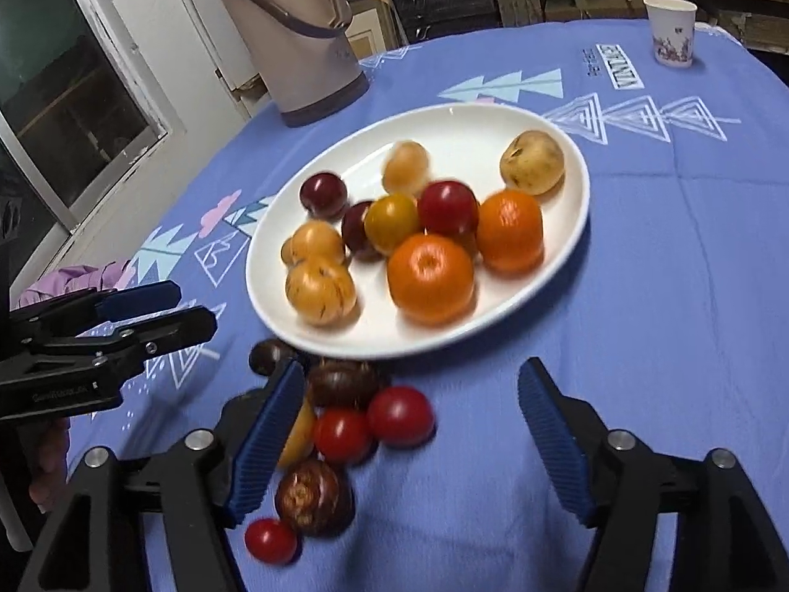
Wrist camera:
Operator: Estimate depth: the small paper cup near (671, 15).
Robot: 29.0 centimetres
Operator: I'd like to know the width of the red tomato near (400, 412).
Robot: 3.2 centimetres
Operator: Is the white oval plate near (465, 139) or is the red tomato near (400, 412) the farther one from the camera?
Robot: the white oval plate
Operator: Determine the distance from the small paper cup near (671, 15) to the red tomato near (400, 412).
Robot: 49.3 centimetres
